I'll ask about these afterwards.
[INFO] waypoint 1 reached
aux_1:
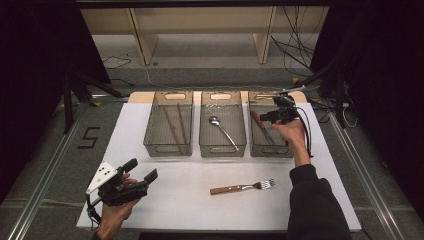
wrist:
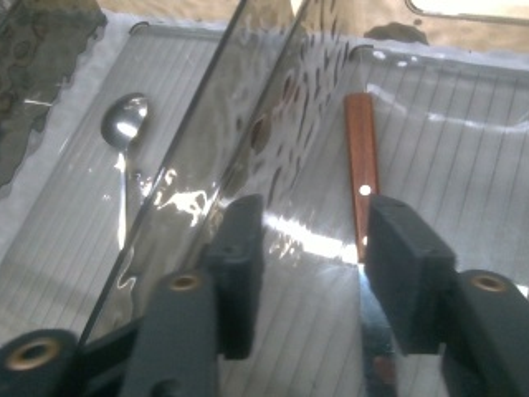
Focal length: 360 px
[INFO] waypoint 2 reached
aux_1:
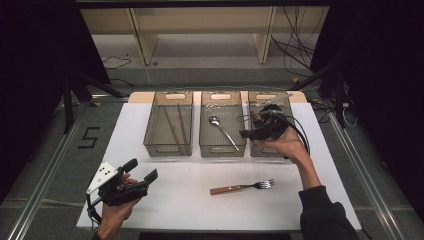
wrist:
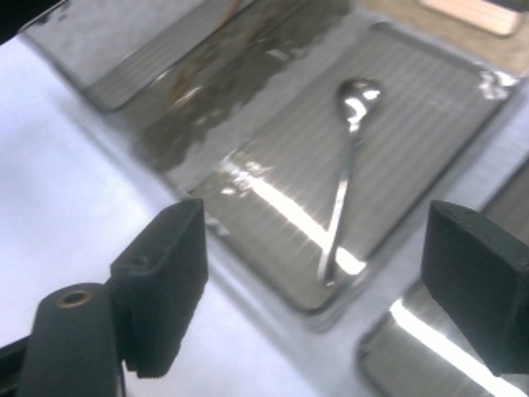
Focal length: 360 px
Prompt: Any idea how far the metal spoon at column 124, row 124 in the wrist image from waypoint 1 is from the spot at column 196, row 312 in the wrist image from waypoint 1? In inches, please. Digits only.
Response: 9

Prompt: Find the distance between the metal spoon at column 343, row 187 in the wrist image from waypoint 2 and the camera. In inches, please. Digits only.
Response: 10

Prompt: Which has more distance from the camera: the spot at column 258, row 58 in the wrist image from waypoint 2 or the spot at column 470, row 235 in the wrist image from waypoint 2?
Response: spot at column 258, row 58 in the wrist image from waypoint 2

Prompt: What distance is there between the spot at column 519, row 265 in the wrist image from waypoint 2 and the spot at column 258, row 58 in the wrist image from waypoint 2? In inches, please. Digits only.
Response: 13

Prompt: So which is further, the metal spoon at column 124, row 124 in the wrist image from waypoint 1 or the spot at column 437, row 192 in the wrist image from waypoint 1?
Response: metal spoon at column 124, row 124 in the wrist image from waypoint 1

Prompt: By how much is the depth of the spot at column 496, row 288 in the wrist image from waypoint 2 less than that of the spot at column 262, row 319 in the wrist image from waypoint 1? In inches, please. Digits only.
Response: 5

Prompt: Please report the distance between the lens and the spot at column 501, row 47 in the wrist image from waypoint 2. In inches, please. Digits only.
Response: 11

